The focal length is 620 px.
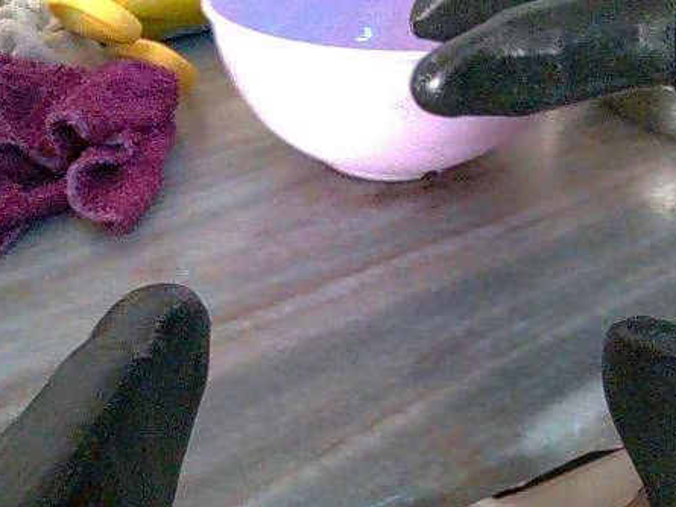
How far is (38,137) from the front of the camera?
242mm

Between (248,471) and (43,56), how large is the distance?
0.252 metres

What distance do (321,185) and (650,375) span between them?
0.167 meters

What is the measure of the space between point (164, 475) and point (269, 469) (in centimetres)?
6.2

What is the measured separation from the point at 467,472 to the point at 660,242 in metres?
0.110

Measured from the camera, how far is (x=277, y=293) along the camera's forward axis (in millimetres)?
189

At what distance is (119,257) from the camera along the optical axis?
20.9cm

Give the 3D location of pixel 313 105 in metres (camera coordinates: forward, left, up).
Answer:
(0.203, 0.008, 0.048)

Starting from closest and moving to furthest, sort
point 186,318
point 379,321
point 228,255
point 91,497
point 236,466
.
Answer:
point 91,497 < point 186,318 < point 236,466 < point 379,321 < point 228,255

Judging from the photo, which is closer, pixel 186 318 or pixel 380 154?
pixel 186 318

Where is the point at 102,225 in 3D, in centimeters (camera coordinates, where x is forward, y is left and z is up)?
(21.8, 8.2, 1.0)

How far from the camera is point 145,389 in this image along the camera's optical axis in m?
0.073

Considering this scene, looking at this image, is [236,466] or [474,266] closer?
[236,466]

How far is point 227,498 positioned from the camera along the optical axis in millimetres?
134

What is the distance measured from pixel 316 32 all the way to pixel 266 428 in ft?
0.661

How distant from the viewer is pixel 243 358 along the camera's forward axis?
167mm

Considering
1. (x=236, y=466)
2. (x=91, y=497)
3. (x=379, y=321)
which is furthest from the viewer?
(x=379, y=321)

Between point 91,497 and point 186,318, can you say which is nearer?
point 91,497

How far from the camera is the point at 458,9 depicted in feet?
0.609

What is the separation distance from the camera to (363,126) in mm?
205

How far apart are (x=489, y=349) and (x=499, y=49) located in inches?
3.01

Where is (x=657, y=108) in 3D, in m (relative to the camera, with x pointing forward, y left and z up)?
(0.247, -0.130, 0.059)

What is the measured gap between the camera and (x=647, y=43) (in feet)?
0.435
